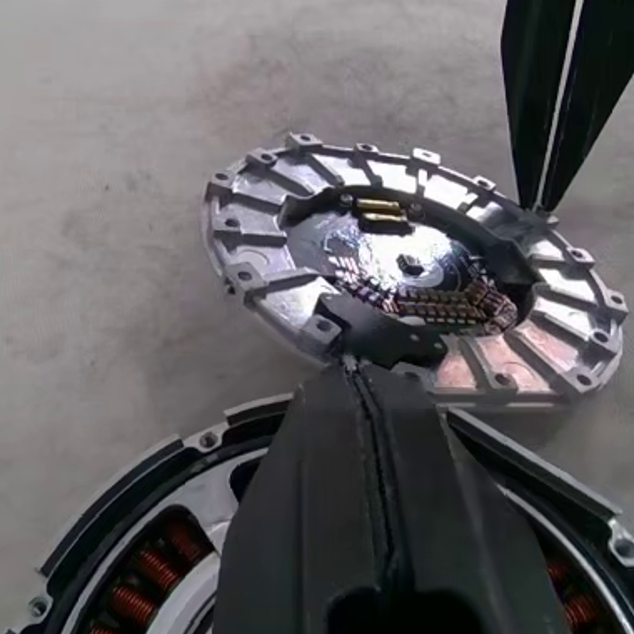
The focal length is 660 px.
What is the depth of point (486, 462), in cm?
11.2
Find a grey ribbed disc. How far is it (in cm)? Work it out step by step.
Pixel: (257, 227)
Edges: (203, 203), (623, 335)
Size in the image = √((623 − 203)² + (335 − 203)²) = 440 px
Actual size ≈ 9.4 cm
Depth = focal length × actual size / size in the image = 660 × 9.4 / 440 = 14.1 cm
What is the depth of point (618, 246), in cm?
15.7
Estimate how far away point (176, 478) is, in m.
0.111
